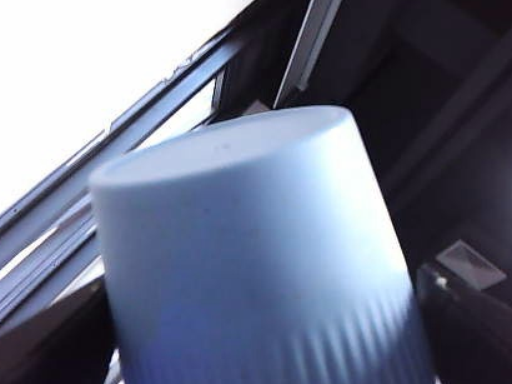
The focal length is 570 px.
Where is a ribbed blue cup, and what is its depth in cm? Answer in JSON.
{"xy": [274, 350], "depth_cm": 9.0}
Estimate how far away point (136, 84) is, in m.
1.357
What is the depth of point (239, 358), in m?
0.090
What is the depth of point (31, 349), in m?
0.091
